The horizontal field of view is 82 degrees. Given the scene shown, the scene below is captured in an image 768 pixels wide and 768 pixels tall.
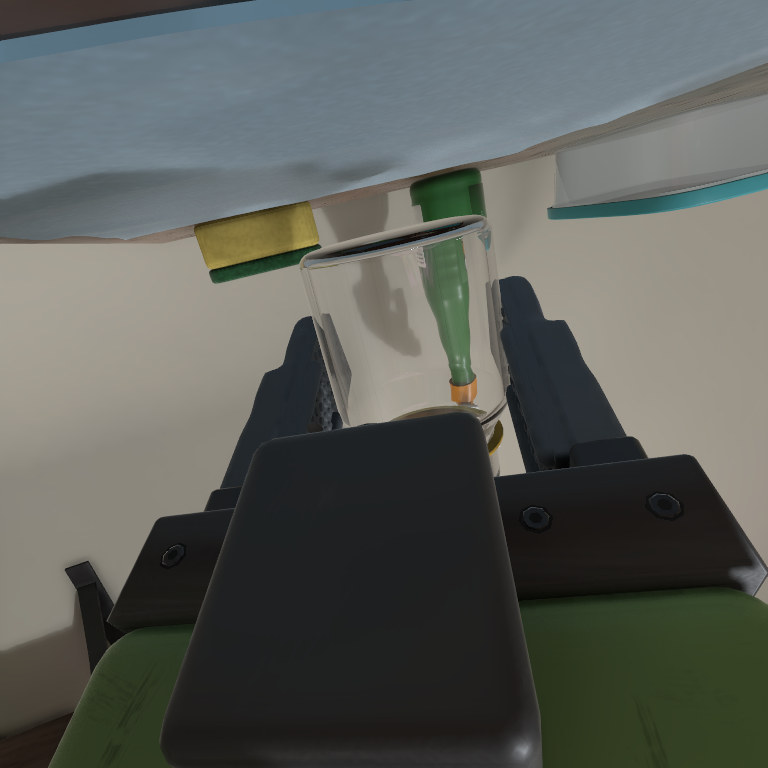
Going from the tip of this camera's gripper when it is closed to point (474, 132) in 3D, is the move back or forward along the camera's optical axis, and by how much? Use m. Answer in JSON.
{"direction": "back", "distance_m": 0.032}

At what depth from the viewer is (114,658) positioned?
64mm

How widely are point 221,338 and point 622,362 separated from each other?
0.509 m

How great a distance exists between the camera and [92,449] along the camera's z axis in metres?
0.446

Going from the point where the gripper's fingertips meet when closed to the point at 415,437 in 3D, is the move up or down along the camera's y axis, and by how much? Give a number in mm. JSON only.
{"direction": "down", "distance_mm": 26}

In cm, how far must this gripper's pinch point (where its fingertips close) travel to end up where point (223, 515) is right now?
9.6

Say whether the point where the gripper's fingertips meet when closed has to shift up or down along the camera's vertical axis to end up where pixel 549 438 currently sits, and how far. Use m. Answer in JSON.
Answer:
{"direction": "down", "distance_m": 0.030}

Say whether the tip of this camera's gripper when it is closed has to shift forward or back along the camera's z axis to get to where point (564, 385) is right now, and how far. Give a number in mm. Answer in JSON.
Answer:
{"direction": "back", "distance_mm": 59}

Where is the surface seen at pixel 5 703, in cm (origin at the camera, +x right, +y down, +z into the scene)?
(-43.3, 36.6, 50.3)

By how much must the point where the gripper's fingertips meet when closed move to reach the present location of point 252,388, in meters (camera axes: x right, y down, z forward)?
(-0.151, 0.024, 0.314)

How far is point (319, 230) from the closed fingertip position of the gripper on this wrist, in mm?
324

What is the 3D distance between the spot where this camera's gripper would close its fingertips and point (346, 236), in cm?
32.5

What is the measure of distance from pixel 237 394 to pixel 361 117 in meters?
0.427

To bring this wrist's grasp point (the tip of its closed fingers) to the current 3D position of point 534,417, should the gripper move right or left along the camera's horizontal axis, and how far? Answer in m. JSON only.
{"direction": "right", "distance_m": 0.022}

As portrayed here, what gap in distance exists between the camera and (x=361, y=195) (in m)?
0.335

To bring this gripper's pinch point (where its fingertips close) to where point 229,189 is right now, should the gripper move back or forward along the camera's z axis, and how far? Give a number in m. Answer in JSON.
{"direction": "back", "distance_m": 0.034}

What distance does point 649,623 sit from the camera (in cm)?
5.2

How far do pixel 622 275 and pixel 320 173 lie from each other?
1.743ft

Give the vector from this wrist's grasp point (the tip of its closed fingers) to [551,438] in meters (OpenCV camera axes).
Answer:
(0.023, 0.030, -0.068)

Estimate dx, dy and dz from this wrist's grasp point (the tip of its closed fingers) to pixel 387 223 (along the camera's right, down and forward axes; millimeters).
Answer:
(-7, -148, 300)
